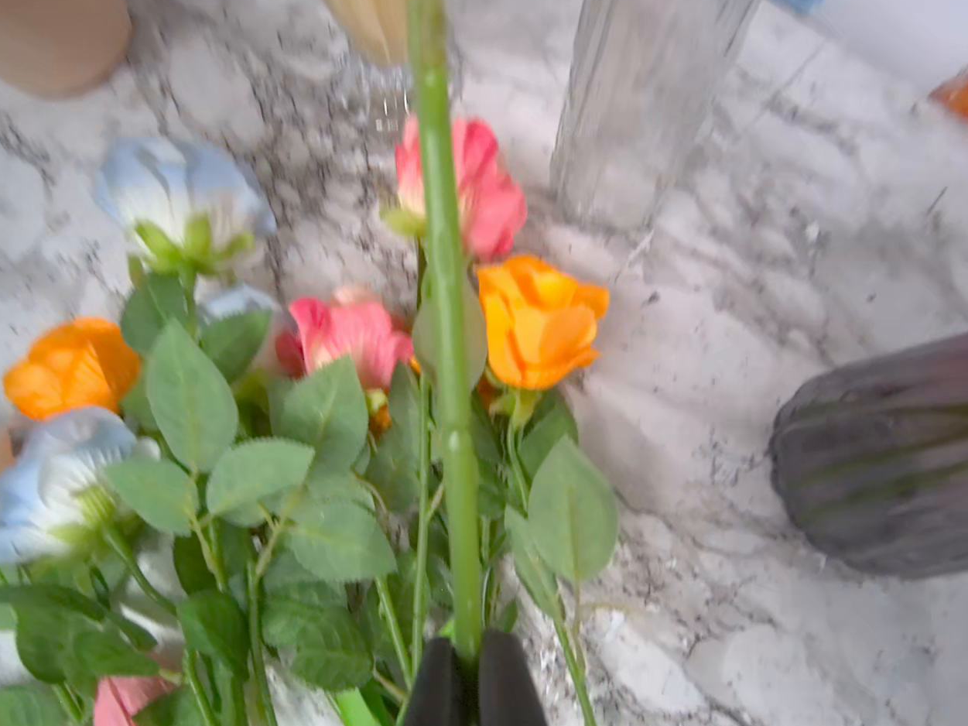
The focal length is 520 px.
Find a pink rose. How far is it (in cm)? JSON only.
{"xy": [492, 202], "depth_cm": 26.5}
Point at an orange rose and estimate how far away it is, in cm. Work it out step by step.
Pixel: (80, 367)
Edge pixels: (67, 324), (75, 408)
Span in the image = sqrt((75 - 67)^2 + (408 - 324)^2) = 84 px
Actual span: about 4.4 cm
Depth = focal length * actual span / span in the image = 520 * 4.4 / 84 = 27.2 cm
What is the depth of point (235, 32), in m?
0.386
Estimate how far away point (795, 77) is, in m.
0.374
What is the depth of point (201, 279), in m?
0.260
